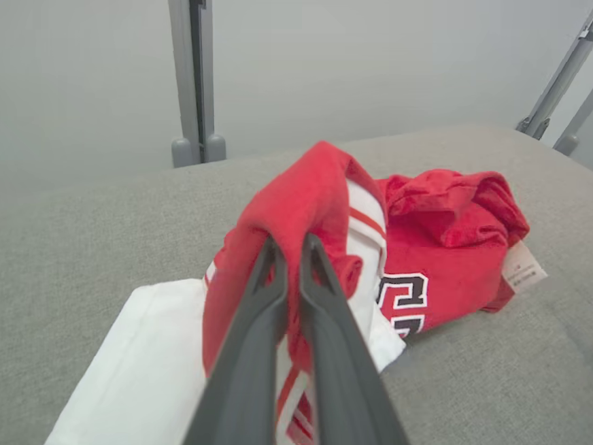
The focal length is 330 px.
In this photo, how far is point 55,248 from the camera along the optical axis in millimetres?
283

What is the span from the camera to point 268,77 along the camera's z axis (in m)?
0.64

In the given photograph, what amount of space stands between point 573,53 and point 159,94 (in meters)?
1.13

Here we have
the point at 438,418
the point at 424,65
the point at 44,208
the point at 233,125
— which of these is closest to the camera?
the point at 438,418

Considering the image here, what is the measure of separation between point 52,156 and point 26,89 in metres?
0.12

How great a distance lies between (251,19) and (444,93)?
54.7cm

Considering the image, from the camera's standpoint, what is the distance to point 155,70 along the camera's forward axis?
0.56 metres

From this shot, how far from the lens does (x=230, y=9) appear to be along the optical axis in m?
0.54

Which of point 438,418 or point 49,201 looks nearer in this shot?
point 438,418

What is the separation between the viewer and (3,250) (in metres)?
0.28

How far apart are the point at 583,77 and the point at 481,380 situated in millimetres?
1109

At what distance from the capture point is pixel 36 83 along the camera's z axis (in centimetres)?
49.9

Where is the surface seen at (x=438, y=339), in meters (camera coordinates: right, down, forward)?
(0.107, 0.088, 0.249)

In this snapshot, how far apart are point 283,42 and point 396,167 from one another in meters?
0.35

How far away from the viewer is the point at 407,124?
881mm

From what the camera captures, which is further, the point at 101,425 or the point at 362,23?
the point at 362,23

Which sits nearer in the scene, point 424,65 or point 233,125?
point 233,125

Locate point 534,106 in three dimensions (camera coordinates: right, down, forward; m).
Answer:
(0.765, -0.374, 1.040)

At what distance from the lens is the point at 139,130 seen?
0.61m

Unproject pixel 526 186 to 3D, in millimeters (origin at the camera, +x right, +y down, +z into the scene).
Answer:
(308, -48, 435)

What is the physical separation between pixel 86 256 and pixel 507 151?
0.58 metres

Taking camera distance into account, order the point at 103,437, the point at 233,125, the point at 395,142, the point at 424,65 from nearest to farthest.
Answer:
the point at 103,437 < the point at 395,142 < the point at 233,125 < the point at 424,65

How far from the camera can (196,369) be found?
0.693 feet
